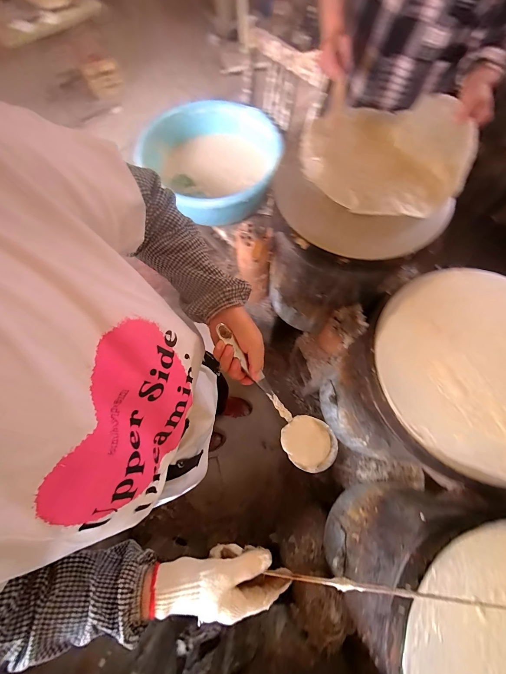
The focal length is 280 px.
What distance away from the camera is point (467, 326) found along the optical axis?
0.519 m

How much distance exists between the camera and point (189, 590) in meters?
0.329

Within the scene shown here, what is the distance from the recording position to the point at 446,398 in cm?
49.3

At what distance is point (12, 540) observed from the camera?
213 millimetres

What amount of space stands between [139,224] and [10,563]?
0.343 m

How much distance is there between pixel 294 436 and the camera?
1.736ft

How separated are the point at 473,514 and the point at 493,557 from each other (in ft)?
0.400

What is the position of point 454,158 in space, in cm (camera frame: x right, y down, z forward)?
(44.6, -39.6, 62.2)

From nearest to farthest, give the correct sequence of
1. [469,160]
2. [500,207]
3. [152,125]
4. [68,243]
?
[68,243]
[469,160]
[152,125]
[500,207]

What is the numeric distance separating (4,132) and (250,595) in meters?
0.516

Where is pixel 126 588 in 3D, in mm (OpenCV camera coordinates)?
(-144, 286, 319)

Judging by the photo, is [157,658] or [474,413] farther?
[157,658]

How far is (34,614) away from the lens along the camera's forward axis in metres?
0.292

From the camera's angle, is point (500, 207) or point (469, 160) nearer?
point (469, 160)

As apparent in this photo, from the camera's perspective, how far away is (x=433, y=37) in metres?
0.673

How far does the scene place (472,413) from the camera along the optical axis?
479mm

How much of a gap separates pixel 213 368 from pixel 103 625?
35.7 centimetres

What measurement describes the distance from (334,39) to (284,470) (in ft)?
4.847

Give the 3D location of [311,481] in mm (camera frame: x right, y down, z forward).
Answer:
(257, 633, 1225)

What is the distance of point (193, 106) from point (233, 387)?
1.268m

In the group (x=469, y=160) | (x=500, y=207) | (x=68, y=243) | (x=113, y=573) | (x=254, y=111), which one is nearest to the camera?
(x=68, y=243)

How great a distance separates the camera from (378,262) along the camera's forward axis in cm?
58.9

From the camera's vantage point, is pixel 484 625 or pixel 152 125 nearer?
pixel 484 625
